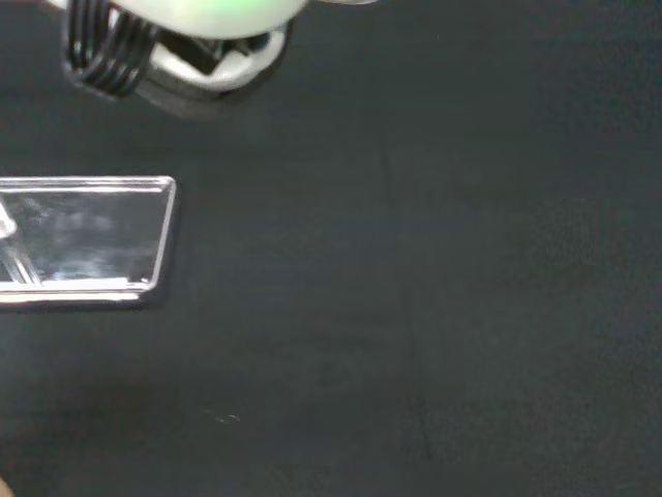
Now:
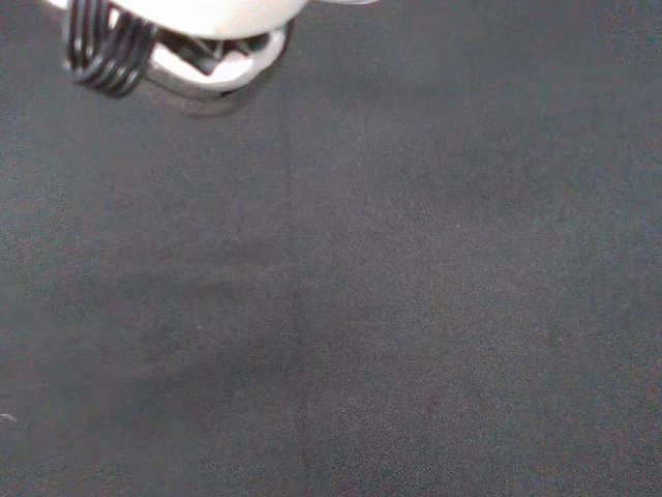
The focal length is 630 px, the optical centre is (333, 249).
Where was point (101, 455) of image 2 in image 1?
[295, 441]
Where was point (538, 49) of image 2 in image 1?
[572, 177]
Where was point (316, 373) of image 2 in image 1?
[431, 397]
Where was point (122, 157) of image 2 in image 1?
[283, 242]
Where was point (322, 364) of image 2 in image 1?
[434, 391]
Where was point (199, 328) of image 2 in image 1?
[349, 363]
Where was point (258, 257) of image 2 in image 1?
[384, 316]
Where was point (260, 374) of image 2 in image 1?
[393, 395]
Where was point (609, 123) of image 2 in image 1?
[625, 236]
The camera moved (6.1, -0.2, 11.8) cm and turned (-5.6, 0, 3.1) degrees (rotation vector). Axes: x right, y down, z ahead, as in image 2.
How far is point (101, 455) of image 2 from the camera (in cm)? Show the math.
Same point in image 1: (295, 441)
Lens distortion: small
With the camera's turn undone = (295, 441) rotated by (5.6, 0, -3.1) degrees = (304, 377)
Parallax in x = 304 − 101 = 203 px
Pixels from centre = 304 − 333 = -29 px
Depth = (focal length × move right − pixels from centre × move ahead) / parallax = (630 × 6.1 − (-29) × 11.8) / 203 = (3843 − (-342.2)) / 203 = 4185.2 / 203 = 20.6 cm
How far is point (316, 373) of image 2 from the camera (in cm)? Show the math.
Same point in image 1: (431, 397)
Lens distortion: small
With the camera's turn undone = (431, 397) rotated by (5.6, 0, -3.1) degrees = (435, 328)
Parallax in x = 435 − 316 = 119 px
Pixels from centre = 435 − 333 = 102 px
Depth = (focal length × move right − pixels from centre × move ahead) / parallax = (630 × 6.1 − 102 × 11.8) / 119 = (3843 − 1203.6) / 119 = 2639.4 / 119 = 22.2 cm
